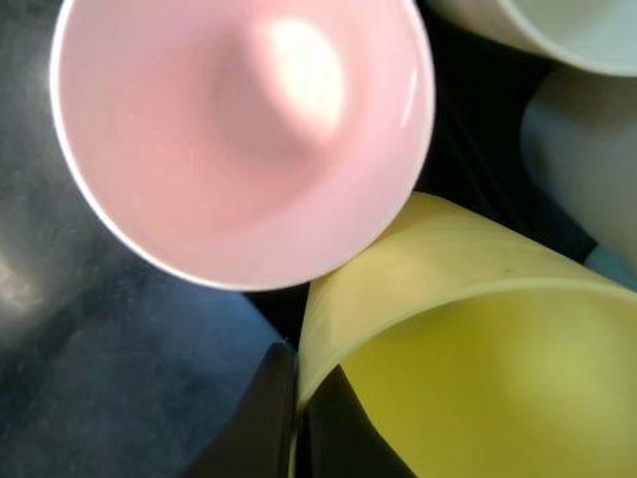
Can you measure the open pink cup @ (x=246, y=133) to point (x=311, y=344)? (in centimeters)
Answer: I'd say 7.7 centimeters.
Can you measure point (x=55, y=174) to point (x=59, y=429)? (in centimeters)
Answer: I'd say 14.8 centimeters.
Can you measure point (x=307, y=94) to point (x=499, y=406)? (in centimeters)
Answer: I'd say 10.7 centimeters.
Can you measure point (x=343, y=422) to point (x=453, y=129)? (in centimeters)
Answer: I'd say 14.0 centimeters.
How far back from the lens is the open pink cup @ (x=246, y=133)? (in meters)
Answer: Roughly 0.134 meters.
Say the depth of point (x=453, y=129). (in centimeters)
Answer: Roughly 17.6 centimeters from the viewpoint.
